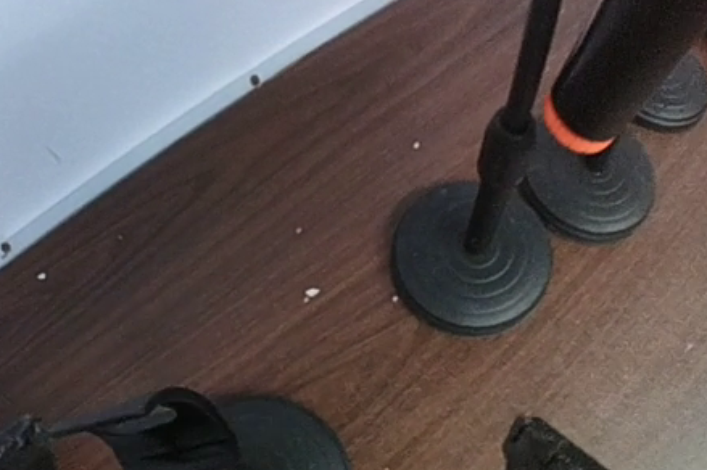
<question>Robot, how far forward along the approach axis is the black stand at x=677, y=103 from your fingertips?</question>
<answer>29.3 centimetres.</answer>
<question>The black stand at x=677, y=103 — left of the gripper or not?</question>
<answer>No.</answer>
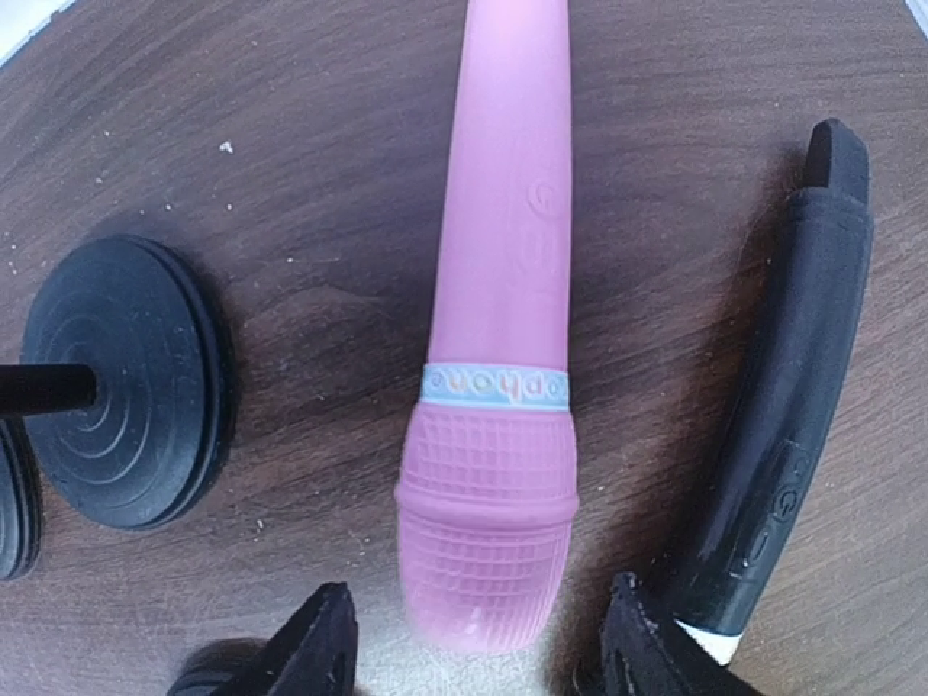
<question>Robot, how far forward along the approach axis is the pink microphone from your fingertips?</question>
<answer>2.3 centimetres.</answer>
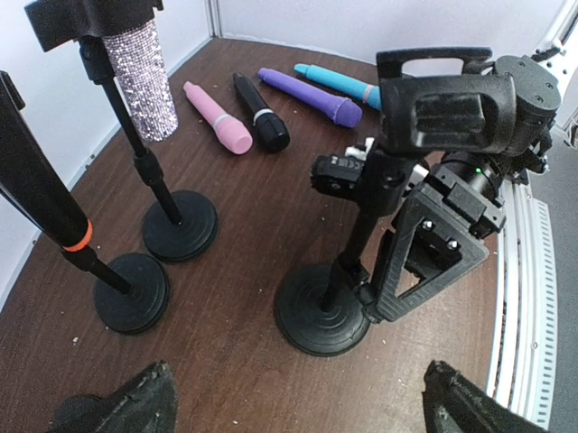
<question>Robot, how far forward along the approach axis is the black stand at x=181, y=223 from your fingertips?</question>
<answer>28.8 centimetres.</answer>
